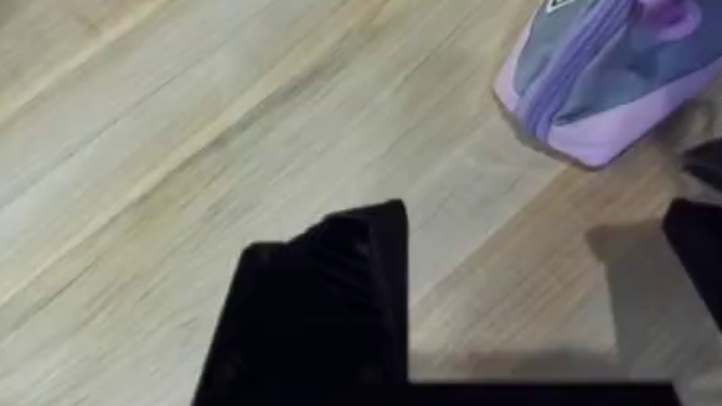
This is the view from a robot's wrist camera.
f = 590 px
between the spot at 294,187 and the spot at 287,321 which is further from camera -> the spot at 294,187
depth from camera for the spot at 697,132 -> 28.1 centimeters
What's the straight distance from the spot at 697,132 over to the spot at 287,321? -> 24.1 centimeters
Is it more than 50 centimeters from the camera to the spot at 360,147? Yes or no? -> no
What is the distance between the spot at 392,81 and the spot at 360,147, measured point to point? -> 4.1 centimeters
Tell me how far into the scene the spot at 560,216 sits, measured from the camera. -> 27.9 centimeters
